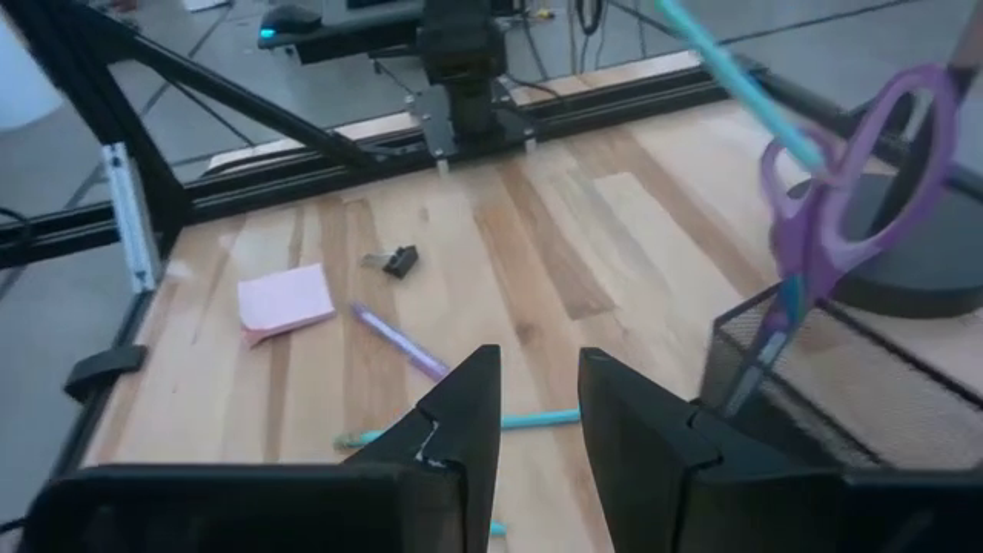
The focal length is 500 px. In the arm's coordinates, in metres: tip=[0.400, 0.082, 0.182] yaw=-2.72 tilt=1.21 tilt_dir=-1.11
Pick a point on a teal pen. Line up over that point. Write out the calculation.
Teal pen: at (725, 69)
Where the gripper would land: below the picture
Offset right in the picture ≈ 0.078 m
Offset up in the picture ≈ 0.121 m
Picture right, in the arm's axes = (cos(yaw), sin(yaw)) = (cos(-2.72), sin(-2.72)) = (-0.912, -0.409)
Picture up, in the arm's axes = (-sin(yaw), cos(yaw)) = (0.409, -0.912)
Move = offset right * picture right + offset up * picture up = 0.078 * (-0.912, -0.409) + 0.121 * (0.409, -0.912) = (-0.022, -0.142) m
Goal = tip + move = (0.400, 0.082) + (-0.022, -0.142) = (0.378, -0.060) m
Distance to move = sqrt((-0.022)^2 + (-0.142)^2) = 0.144 m
Lined up before the move (within 0.02 m)? 0.144 >= 0.02, so no
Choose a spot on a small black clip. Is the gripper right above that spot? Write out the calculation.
Small black clip: at (397, 261)
Where the gripper would land: below the picture
Offset right in the picture ≈ -0.122 m
Offset up in the picture ≈ 0.285 m
Picture right, in the arm's axes = (cos(yaw), sin(yaw)) = (cos(-2.72), sin(-2.72)) = (-0.912, -0.409)
Picture up, in the arm's axes = (-sin(yaw), cos(yaw)) = (0.409, -0.912)
Move = offset right * picture right + offset up * picture up = -0.122 * (-0.912, -0.409) + 0.285 * (0.409, -0.912) = (0.228, -0.210) m
Goal = tip + move = (0.400, 0.082) + (0.228, -0.210) = (0.628, -0.128) m
Distance to move = sqrt(0.228^2 + (-0.210)^2) = 0.310 m
Lined up (within 0.02 m)? 0.310 >= 0.02, so no
